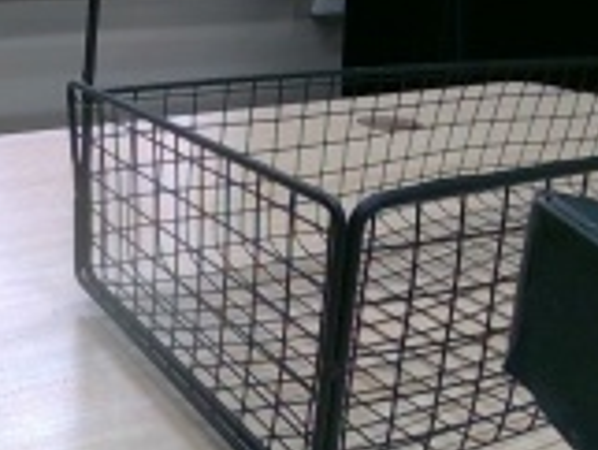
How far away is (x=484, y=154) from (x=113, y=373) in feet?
1.151

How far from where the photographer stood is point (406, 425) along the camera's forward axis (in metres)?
0.250

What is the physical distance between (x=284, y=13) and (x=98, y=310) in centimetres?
110.6

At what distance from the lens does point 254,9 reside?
4.259ft

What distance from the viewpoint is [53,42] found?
3.557ft

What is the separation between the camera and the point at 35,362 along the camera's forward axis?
25.8 centimetres

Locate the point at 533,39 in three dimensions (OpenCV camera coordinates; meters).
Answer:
(0.321, -0.263, 1.215)

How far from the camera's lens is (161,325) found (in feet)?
0.940

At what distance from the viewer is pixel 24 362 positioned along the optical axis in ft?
0.842

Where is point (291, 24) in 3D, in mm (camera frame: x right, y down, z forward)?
(-14, -333, 1351)

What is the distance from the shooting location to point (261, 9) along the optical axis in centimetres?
130.6

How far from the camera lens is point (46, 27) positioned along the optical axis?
106.8cm

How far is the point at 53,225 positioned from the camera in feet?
1.208

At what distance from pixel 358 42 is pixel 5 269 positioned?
1133 millimetres

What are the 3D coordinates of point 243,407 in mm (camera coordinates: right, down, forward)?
(-17, 53, 240)
